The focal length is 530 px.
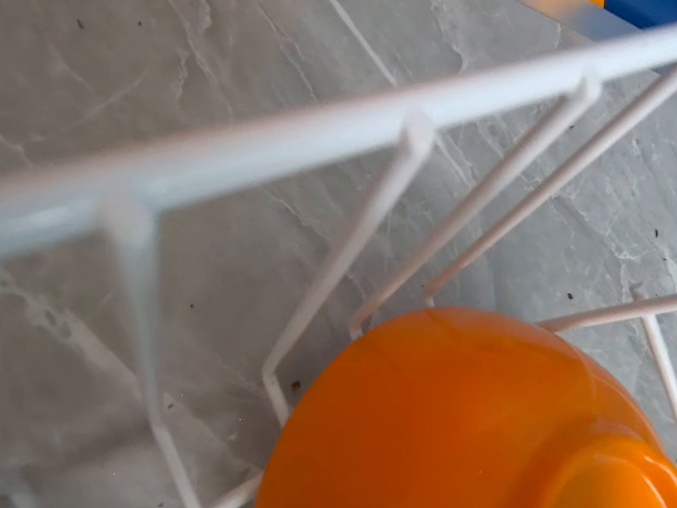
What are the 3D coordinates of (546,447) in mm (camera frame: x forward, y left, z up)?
(97, -41, -36)

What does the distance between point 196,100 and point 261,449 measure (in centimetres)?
9.5

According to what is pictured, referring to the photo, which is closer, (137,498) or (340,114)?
(340,114)

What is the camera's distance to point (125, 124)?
159mm

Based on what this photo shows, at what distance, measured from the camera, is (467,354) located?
0.114 meters

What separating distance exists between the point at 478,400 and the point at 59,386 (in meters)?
0.101

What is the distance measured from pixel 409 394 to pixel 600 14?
0.245 metres

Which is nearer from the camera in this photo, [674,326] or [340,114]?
[340,114]

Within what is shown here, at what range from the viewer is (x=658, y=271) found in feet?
0.753

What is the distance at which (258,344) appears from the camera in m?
0.160

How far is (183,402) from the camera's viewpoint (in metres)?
0.150

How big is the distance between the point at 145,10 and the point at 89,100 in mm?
30

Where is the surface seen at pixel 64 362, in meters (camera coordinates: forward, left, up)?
(0.143, 0.064, -0.025)

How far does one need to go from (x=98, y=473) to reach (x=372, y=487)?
0.246 ft

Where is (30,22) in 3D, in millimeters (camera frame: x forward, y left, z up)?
(156, 75, 54)

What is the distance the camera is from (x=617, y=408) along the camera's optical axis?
109mm

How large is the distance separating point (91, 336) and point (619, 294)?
196mm

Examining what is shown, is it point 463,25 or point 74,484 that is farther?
point 463,25

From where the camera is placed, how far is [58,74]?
156 mm

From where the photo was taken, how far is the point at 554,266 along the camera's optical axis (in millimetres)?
206

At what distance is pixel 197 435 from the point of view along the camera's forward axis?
150mm

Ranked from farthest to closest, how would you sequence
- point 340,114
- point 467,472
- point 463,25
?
point 463,25 > point 467,472 > point 340,114

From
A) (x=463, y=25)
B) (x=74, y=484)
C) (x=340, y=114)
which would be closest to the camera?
(x=340, y=114)
